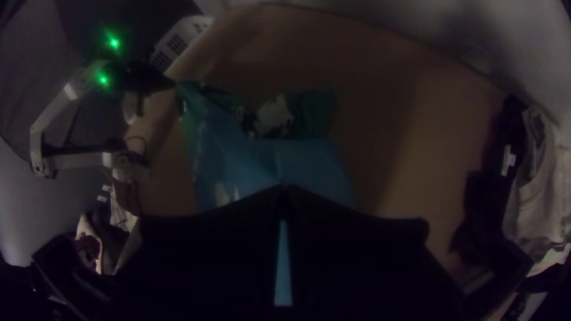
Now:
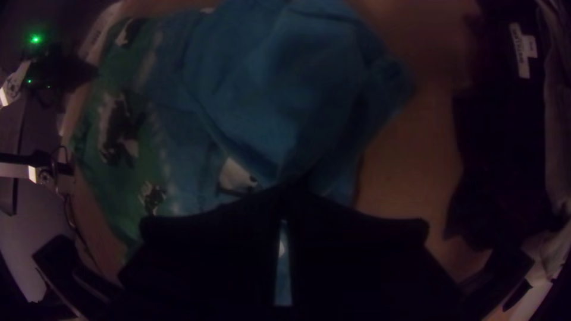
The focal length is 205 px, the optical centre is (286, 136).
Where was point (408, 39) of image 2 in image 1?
[451, 137]
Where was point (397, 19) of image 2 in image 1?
[448, 122]
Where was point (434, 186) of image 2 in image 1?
[447, 223]
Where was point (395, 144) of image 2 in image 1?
[432, 198]
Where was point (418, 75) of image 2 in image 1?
[451, 162]
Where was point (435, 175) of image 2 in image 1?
[448, 217]
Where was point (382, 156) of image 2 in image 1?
[424, 204]
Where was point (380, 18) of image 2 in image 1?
[439, 120]
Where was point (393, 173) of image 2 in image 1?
[428, 214]
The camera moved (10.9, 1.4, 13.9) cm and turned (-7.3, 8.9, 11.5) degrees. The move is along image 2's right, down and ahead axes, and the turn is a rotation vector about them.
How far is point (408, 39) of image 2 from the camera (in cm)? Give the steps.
In image 1: (451, 137)
Lens distortion: too large to triangulate
Depth ≈ 17.0 cm
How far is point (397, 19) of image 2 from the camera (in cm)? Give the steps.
In image 1: (448, 122)
Lens distortion: too large to triangulate
Depth ≈ 17.8 cm
